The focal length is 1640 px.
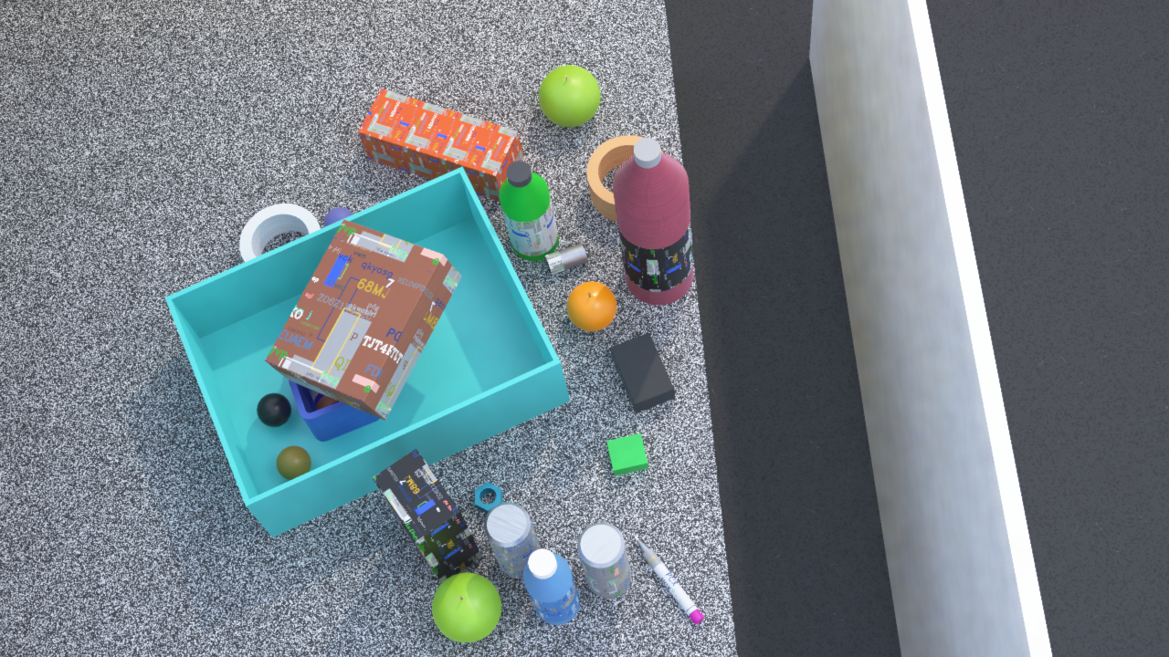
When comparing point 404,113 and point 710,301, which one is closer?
point 404,113

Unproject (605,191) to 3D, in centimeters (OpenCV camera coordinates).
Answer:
(2.6, -17.6, 210.4)

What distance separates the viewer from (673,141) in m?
2.182

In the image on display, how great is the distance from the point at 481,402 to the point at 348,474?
18.0 centimetres

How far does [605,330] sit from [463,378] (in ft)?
0.618

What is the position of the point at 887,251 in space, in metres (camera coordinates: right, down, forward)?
(0.424, -0.108, 2.295)

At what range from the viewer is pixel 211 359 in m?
2.102

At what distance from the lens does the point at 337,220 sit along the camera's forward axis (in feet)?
6.978

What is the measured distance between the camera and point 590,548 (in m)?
1.817

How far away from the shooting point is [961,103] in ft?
9.838

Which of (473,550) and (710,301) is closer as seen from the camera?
(473,550)

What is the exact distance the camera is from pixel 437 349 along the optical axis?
2.080 metres

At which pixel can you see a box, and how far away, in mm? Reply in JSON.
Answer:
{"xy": [364, 318], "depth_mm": 1922}

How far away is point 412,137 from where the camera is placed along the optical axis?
2135 mm

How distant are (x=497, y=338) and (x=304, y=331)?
0.261 m

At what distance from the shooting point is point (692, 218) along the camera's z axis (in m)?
2.947

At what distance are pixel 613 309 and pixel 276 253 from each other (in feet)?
1.387

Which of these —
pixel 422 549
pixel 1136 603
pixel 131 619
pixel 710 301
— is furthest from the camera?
pixel 710 301
